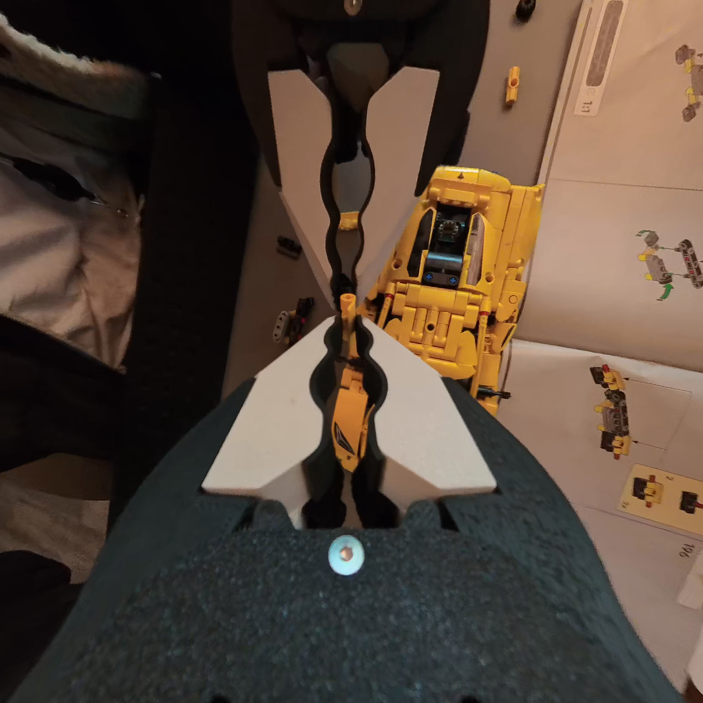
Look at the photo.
The z-distance from the camera to the yellow car at pixel (449, 304) is 19.8 centimeters.
Comparing the small yellow connector at pixel (346, 304) and the surface at (282, 267), the more distant object is the surface at (282, 267).
A straight line from the surface at (37, 87) to the yellow car at pixel (449, 304) would be 34.8 centimeters long.
The actual distance between the small yellow connector at pixel (346, 304) and the surface at (382, 244) is close to 3.2 centimeters.
Measured from the camera, the surface at (237, 38) is 10.8 centimeters away.
The estimated depth of the surface at (514, 82) from the camera is 23.4 centimeters.
